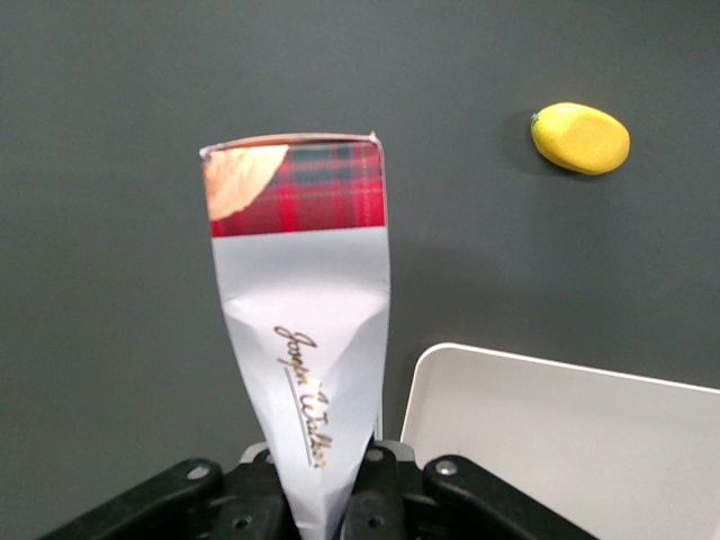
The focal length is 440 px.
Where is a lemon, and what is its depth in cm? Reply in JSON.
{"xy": [576, 135], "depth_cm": 37.1}
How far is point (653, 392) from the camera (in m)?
0.467
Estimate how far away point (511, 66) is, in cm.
39.7
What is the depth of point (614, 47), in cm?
38.8
